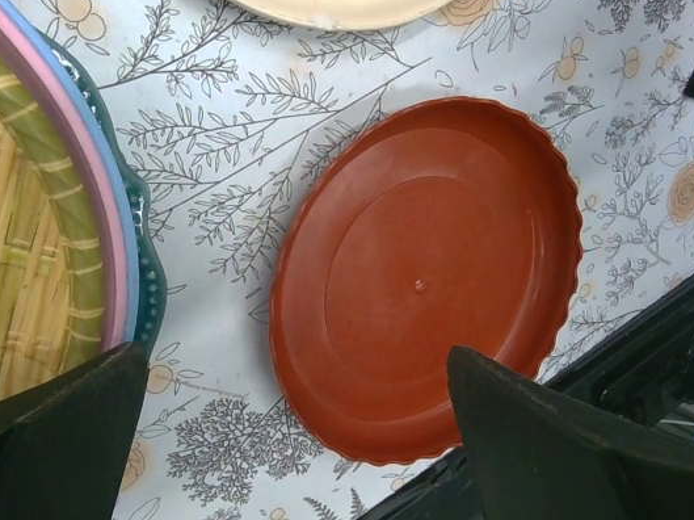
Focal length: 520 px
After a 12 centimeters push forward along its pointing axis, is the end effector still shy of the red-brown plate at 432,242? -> no
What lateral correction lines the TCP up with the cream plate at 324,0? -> Around 0.9 centimeters to the right.
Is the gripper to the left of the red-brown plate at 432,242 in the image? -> yes
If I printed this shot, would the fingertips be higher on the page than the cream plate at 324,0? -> No.
